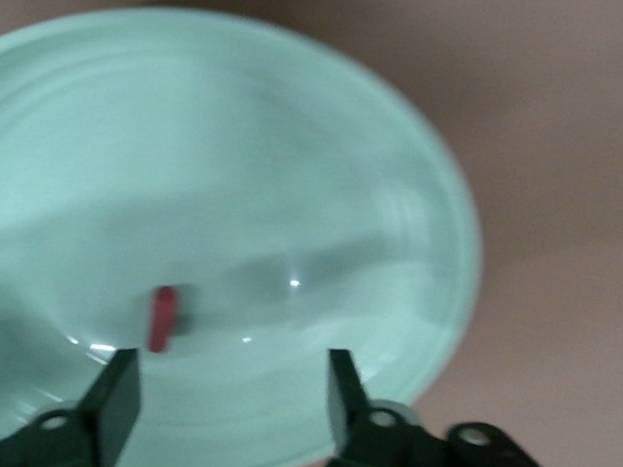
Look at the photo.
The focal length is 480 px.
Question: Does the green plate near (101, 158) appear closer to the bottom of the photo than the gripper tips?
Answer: No

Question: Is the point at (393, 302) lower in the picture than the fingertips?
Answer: No

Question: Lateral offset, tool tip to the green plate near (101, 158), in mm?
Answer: Left by 40 millimetres

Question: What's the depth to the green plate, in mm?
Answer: 150 millimetres

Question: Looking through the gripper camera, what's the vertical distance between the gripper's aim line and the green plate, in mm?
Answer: Up by 73 millimetres

